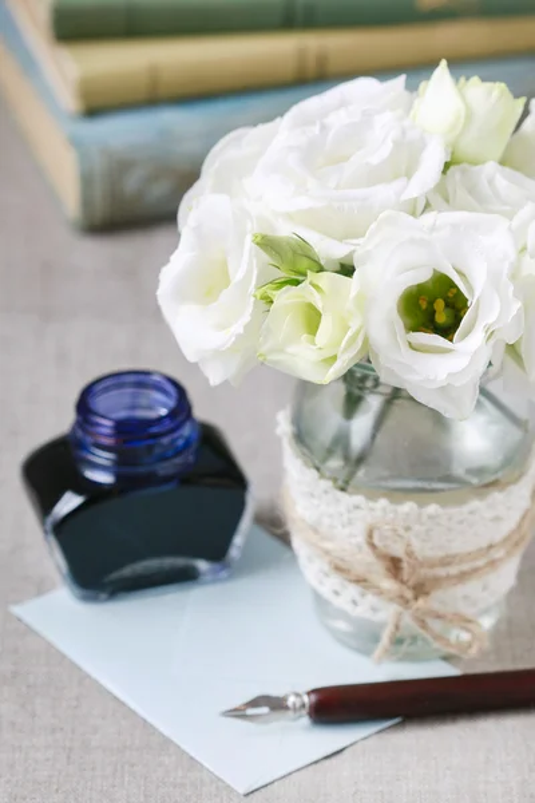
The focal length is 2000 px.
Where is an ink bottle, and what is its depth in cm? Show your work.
Pixel: (138, 491)
Edge pixels: (84, 390), (186, 580)
Span in pixels = √((186 - 84)² + (580 - 390)²) = 216 px
Physical span ≈ 6.4 cm
Depth = focal length × physical span / span in pixels = 2000 × 6.4 / 216 = 59.3 cm
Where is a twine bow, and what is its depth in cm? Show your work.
Pixel: (416, 602)
Edge pixels: (365, 537), (468, 655)
Span in pixels = √((468 - 365)² + (655 - 537)²) = 157 px
Physical span ≈ 4.3 cm
Depth = focal length × physical span / span in pixels = 2000 × 4.3 / 157 = 54.8 cm
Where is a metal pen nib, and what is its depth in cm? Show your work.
Pixel: (270, 708)
Edge pixels: (222, 715), (308, 704)
Span in pixels = √((308 - 222)² + (715 - 704)²) = 87 px
Physical span ≈ 2.4 cm
Depth = focal length × physical span / span in pixels = 2000 × 2.4 / 87 = 55.2 cm
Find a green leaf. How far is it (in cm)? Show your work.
Pixel: (289, 253)
Edge pixels: (253, 236), (321, 269)
Span in pixels = √((321 - 253)² + (269 - 236)²) = 76 px
Physical span ≈ 1.9 cm
Depth = focal length × physical span / span in pixels = 2000 × 1.9 / 76 = 50.0 cm
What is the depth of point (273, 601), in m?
0.598
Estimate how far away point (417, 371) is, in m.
0.484
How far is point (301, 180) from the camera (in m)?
0.504
